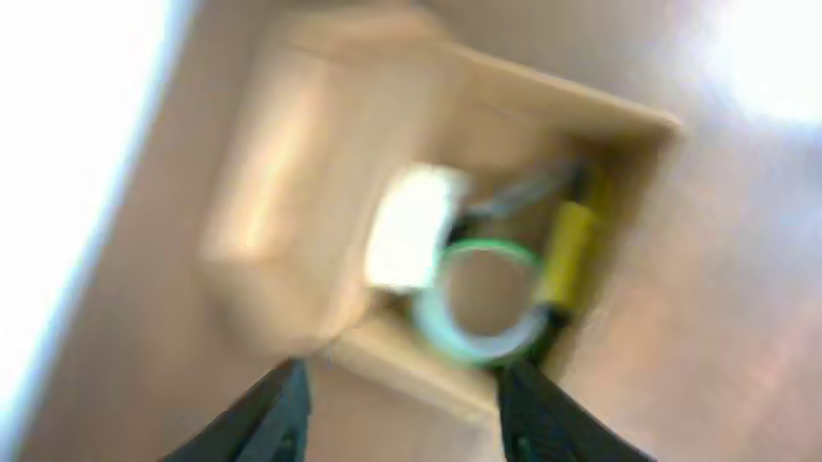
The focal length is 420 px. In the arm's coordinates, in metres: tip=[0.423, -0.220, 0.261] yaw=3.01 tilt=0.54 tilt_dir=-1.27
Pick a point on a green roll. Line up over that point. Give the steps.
Green roll: pixel (482, 302)
Spot straight below the gripper: (485, 281)
Error right in the picture: about -0.003 m
Error up in the picture: about -0.018 m
Picture right, in the arm's axes = (cos(yaw), sin(yaw)) = (cos(3.01), sin(3.01)) = (-0.991, 0.131)
Picture up, in the arm's axes = (-sin(yaw), cos(yaw)) = (-0.131, -0.991)
Move = error right * picture right + error up * picture up = -0.003 * (-0.991, 0.131) + (-0.018) * (-0.131, -0.991) = (0.005, 0.017) m
Goal = tip + move = (0.423, -0.220) + (0.005, 0.017) = (0.428, -0.203) m
Distance to move = sqrt(0.005^2 + 0.017^2) = 0.018 m
Lined up already (within 0.02 m)? 0.018 < 0.02, so yes
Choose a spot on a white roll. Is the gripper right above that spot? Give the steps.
White roll: pixel (414, 229)
Spot straight below the gripper: (485, 281)
Error right in the picture: about -0.047 m
Error up in the picture: about 0.041 m
Picture right, in the arm's axes = (cos(yaw), sin(yaw)) = (cos(3.01), sin(3.01)) = (-0.991, 0.131)
Picture up, in the arm's axes = (-sin(yaw), cos(yaw)) = (-0.131, -0.991)
Move = error right * picture right + error up * picture up = -0.047 * (-0.991, 0.131) + 0.041 * (-0.131, -0.991) = (0.041, -0.047) m
Goal = tip + move = (0.423, -0.220) + (0.041, -0.047) = (0.464, -0.267) m
Distance to move = sqrt(0.041^2 + (-0.047)^2) = 0.062 m
Lined up (within 0.02 m)? 0.062 >= 0.02, so no
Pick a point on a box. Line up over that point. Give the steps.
Box: pixel (323, 193)
Spot straight below the gripper: (485, 281)
Error right in the picture: about -0.147 m
Error up in the picture: about 0.075 m
Picture right, in the arm's axes = (cos(yaw), sin(yaw)) = (cos(3.01), sin(3.01)) = (-0.991, 0.131)
Picture up, in the arm's axes = (-sin(yaw), cos(yaw)) = (-0.131, -0.991)
Move = error right * picture right + error up * picture up = -0.147 * (-0.991, 0.131) + 0.075 * (-0.131, -0.991) = (0.136, -0.094) m
Goal = tip + move = (0.423, -0.220) + (0.136, -0.094) = (0.559, -0.314) m
Distance to move = sqrt(0.136^2 + (-0.094)^2) = 0.165 m
Lined up already (within 0.02 m)? 0.165 >= 0.02, so no
